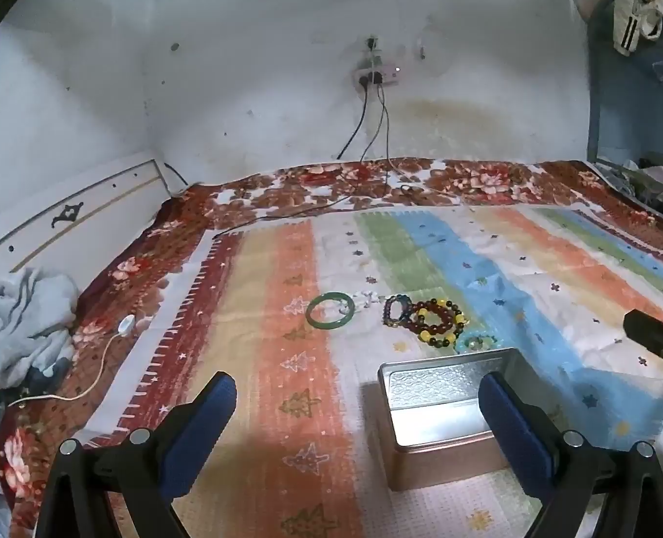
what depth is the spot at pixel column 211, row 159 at about 117.1 cm
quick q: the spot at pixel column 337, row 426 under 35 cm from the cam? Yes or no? yes
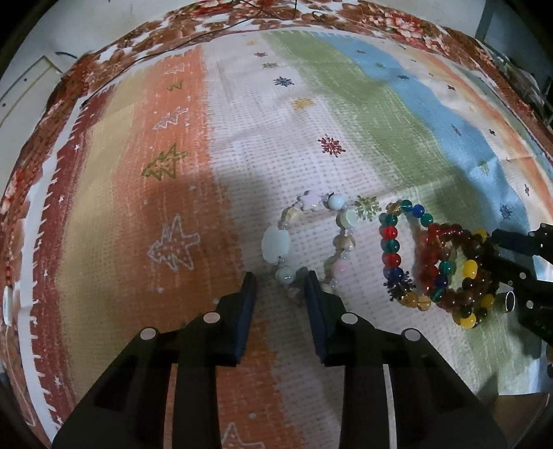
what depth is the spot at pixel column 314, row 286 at about 9.7 cm
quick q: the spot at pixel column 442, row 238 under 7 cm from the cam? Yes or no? no
